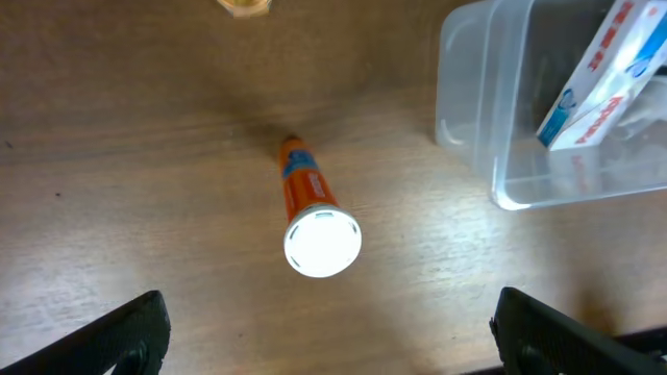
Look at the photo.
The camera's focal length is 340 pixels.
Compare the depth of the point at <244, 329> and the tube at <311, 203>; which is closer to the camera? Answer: The tube at <311, 203>.
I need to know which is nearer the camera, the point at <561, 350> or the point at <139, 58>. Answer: The point at <561, 350>.
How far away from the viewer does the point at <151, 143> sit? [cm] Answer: 24.8 cm.
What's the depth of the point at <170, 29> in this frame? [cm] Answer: 22.7 cm.
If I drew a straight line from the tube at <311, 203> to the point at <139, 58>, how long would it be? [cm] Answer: 17.3 cm.
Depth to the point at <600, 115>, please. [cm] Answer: 26.2 cm.
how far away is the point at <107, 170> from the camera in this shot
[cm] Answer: 24.8 cm.
